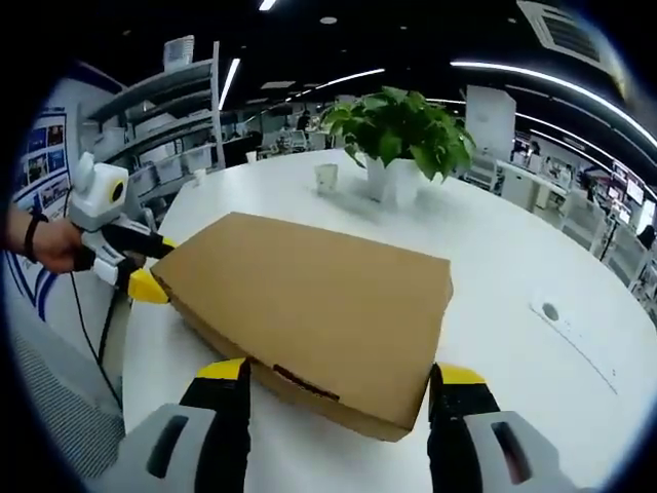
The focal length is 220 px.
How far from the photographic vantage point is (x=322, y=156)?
124.0 centimetres

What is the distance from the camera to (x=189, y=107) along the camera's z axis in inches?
75.95

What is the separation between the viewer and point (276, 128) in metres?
4.761

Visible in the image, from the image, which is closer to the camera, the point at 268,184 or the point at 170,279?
the point at 170,279

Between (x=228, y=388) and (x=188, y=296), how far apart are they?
0.110 meters

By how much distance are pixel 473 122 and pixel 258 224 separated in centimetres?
567.1

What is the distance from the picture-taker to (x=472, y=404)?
0.198ft

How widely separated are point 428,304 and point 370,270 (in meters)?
0.052

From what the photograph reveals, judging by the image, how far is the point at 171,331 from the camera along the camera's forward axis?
218 millimetres

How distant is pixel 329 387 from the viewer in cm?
9.3

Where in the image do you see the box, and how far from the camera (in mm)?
(318, 298), 143 mm

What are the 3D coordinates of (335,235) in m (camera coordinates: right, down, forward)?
(-0.004, -0.027, 0.206)

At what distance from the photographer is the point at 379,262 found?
0.173 m

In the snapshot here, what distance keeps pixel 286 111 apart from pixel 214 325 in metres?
6.457

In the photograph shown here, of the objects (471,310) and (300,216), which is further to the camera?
(300,216)

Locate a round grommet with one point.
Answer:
[551, 311]

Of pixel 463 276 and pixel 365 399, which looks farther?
pixel 463 276

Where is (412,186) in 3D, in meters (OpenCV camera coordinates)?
(0.189, -0.201, 0.514)

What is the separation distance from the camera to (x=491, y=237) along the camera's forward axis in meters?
0.410
